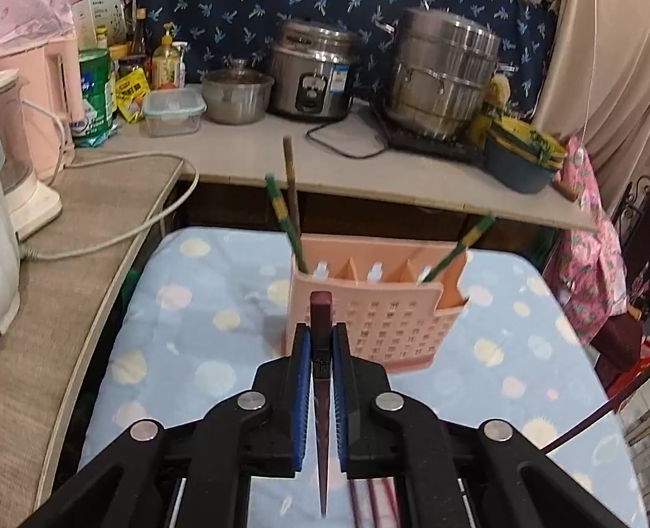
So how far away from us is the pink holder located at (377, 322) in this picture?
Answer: 33.4cm
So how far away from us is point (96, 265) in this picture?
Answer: 36.0cm
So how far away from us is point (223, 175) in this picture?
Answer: 61.2cm
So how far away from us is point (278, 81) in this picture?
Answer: 81.3cm
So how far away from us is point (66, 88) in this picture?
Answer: 39.8cm
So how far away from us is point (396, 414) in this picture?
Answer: 7.3cm
